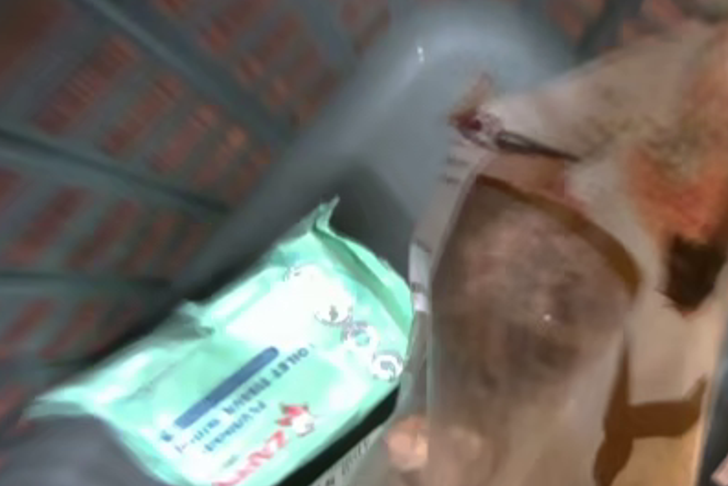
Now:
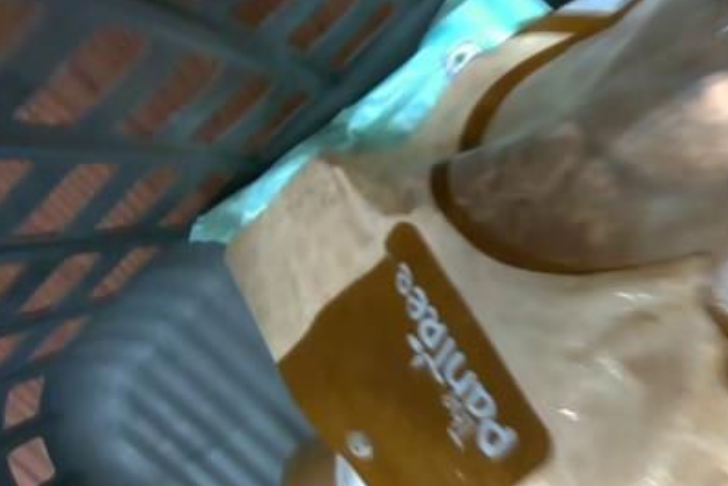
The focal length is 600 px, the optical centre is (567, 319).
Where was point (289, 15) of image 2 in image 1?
[116, 258]
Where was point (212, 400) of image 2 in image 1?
out of view
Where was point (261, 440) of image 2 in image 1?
out of view
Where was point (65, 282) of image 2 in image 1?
out of view
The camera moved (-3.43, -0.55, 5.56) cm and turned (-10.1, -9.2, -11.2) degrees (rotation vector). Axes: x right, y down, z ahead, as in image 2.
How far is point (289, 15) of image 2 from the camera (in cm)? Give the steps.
In image 1: (116, 258)
Lens distortion: small
With the camera's turn undone = (116, 258) rotated by (10.1, 9.2, 11.2) degrees = (264, 86)
Shift in y = 86 - 15 = 71 px
Pixels from centre = 86 - 319 = -233 px
Depth = (focal length × move down - pixels from centre × move ahead) / shift = (600 × (-0.55) - (-233) × 5.56) / 71 = (-330 - (-1295.48)) / 71 = 965.48 / 71 = 13.6 cm
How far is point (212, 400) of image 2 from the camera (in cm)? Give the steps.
In image 1: out of view, so can't triangulate
Depth by eye ≈ 23.3 cm
